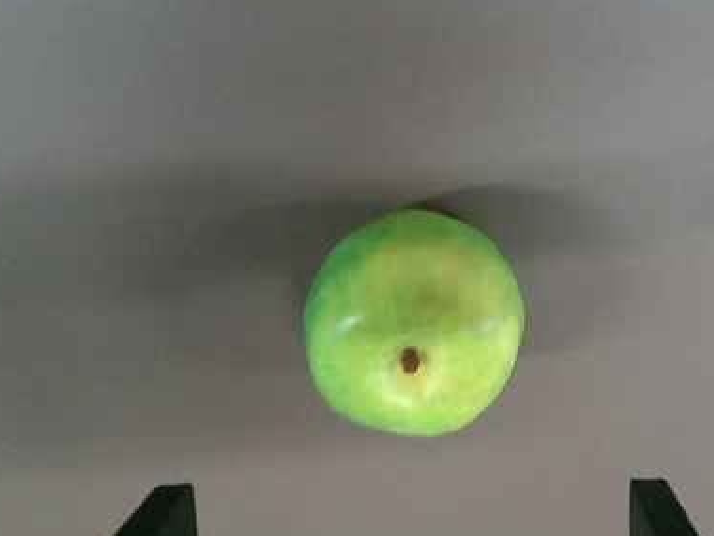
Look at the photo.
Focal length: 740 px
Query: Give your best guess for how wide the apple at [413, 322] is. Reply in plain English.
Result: About 8.0 centimeters, judging by the image.
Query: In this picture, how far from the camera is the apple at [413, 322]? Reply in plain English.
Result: 25.6 centimeters or so.
